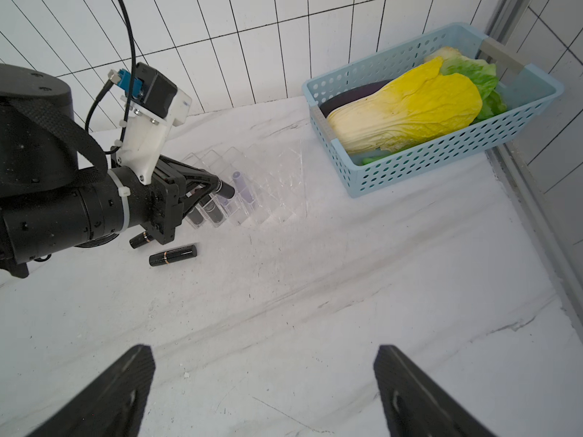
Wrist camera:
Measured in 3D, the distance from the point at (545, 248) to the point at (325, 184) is 12 inches.
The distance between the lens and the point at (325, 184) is 17 inches.
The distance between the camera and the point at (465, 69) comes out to 16 inches.
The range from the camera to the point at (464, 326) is 13 inches.
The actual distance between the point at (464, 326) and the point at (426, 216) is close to 6 inches.
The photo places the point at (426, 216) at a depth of 16 inches.
